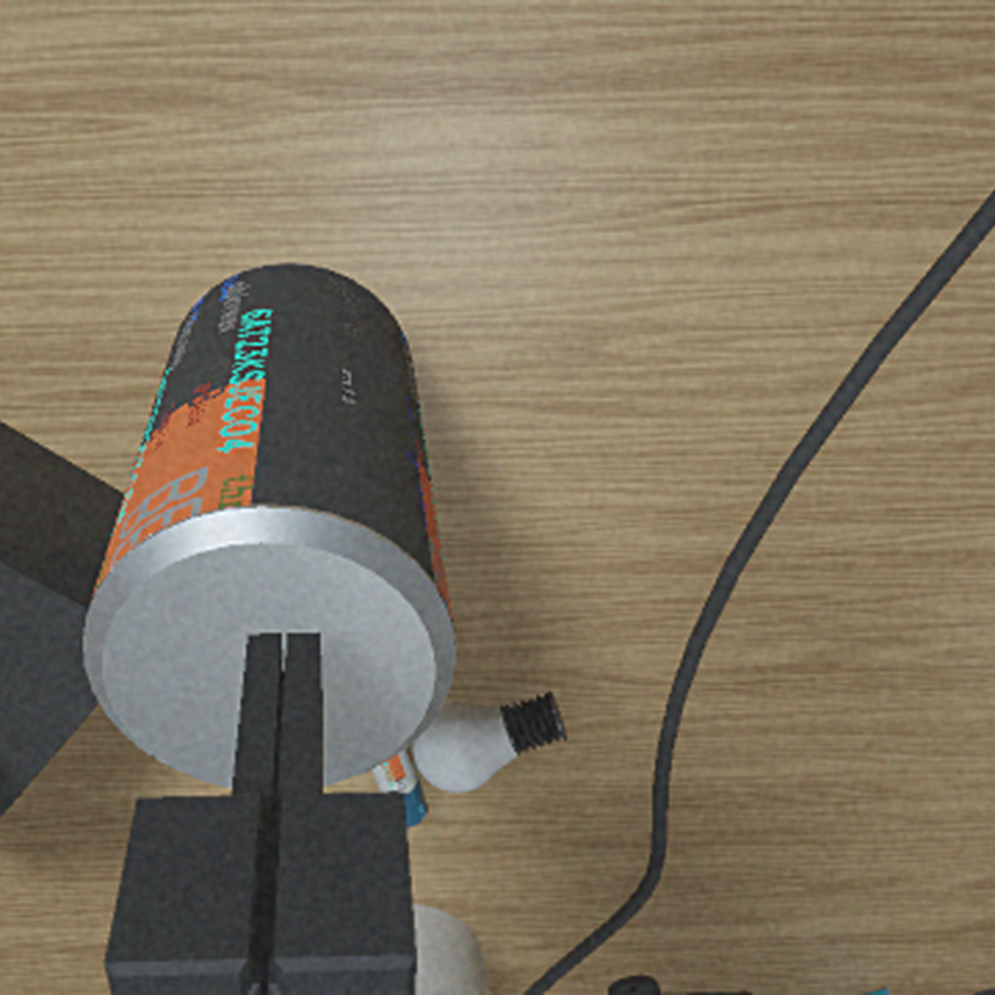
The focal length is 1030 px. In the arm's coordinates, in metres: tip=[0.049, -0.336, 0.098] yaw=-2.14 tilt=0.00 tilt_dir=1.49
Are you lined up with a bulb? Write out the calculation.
Bulb: at (485, 739)
Going straight down, the gripper lands at: (288, 641)
Error right in the image ~ 0.053 m
Error up in the image ~ -0.127 m
Image right, in the arm's axes = (cos(yaw), sin(yaw)) = (cos(-2.14), sin(-2.14)) = (-0.539, -0.842)
Image up, in the arm's axes = (-sin(yaw), cos(yaw)) = (0.842, -0.539)
Move = error right * image right + error up * image up = 0.053 * (-0.539, -0.842) + (-0.127) * (0.842, -0.539) = (-0.136, 0.024) m
New position = tip + move = (0.049, -0.336) + (-0.136, 0.024) = (-0.087, -0.312) m
Distance to move = sqrt((-0.136)**2 + 0.024**2) = 0.138 m
Lined up (within 0.02 m)? 0.138 >= 0.02, so no
